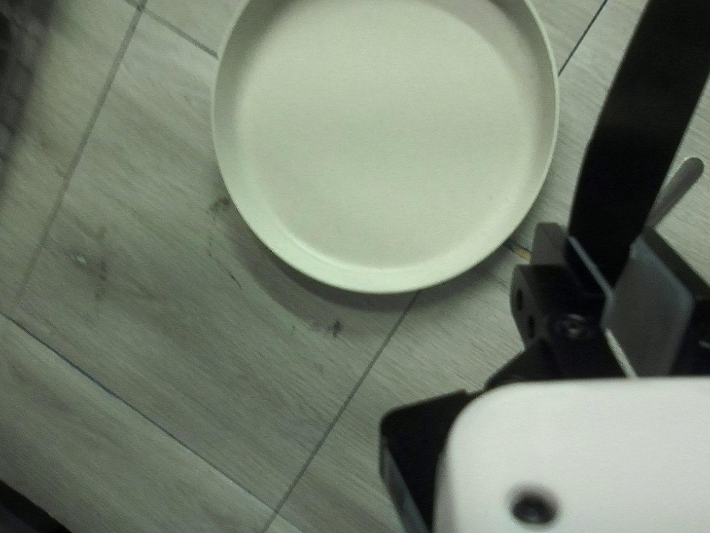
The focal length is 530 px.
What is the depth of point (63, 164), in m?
0.471
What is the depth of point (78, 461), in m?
0.526
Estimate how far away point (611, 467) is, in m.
0.068
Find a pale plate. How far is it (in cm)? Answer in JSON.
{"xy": [386, 96], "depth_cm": 39.7}
